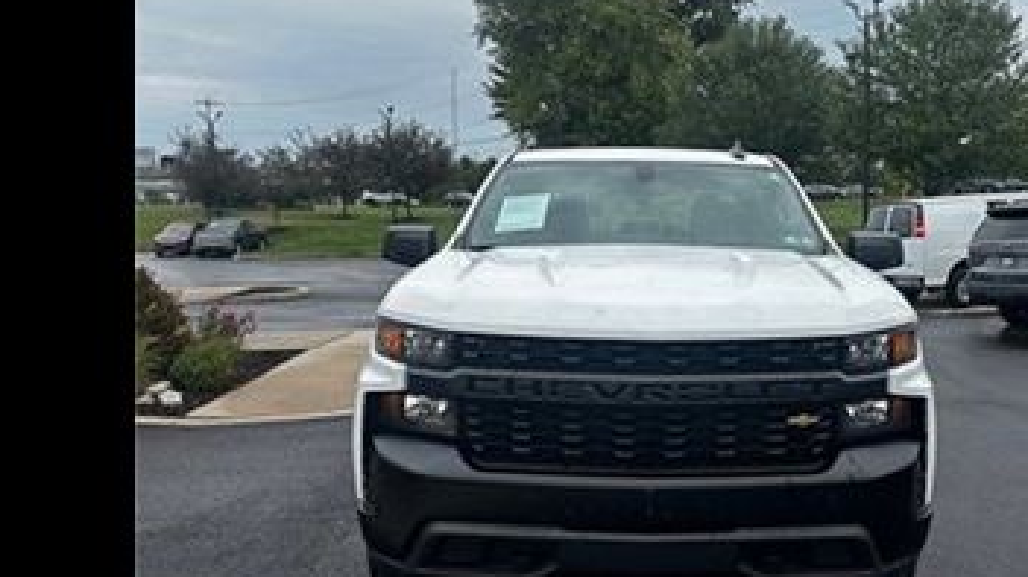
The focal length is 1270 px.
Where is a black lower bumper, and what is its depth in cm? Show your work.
Location: (642, 531)
Edge pixels: (361, 525), (924, 531)
Size in the image = sqrt((924 - 361)^2 + (531 - 525)^2) = 563 px
Actual size ≈ 194.4 cm
Distance from the camera = focal length * actual size / size in the image = 1270 * 194.4 / 563 = 438.5 cm
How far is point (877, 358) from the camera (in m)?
4.680
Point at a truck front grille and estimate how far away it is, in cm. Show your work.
Location: (645, 355)
Edge pixels: (458, 352), (842, 355)
Size in the image = sqrt((842 - 458)^2 + (355 - 352)^2) = 384 px
Actual size ≈ 135.0 cm
Distance from the camera = focal length * actual size / size in the image = 1270 * 135.0 / 384 = 446.5 cm
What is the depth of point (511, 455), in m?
4.449
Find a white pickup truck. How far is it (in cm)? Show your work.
Location: (642, 396)
Edge pixels: (361, 396), (929, 396)
Size in the image = 929 - 361 = 568 px
Actual size ≈ 201.4 cm
Distance from the camera = focal length * actual size / size in the image = 1270 * 201.4 / 568 = 450.3 cm
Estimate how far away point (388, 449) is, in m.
4.513
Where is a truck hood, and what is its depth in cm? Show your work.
Location: (642, 294)
Edge pixels: (390, 294), (900, 294)
Size in the image = 900 - 390 = 510 px
Actual size ≈ 193.4 cm
Distance from the camera = focal length * actual size / size in the image = 1270 * 193.4 / 510 = 481.6 cm
